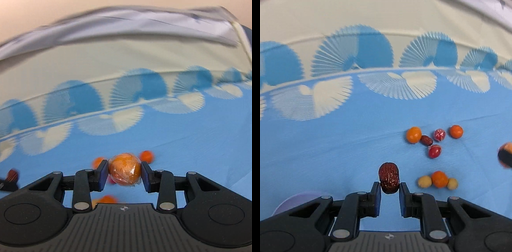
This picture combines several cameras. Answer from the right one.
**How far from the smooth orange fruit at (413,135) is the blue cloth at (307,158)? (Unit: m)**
Approximately 0.257 m

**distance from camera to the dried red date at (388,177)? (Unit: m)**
Approximately 0.152 m

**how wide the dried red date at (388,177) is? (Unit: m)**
Approximately 0.019 m

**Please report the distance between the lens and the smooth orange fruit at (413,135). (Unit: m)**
Approximately 0.383 m

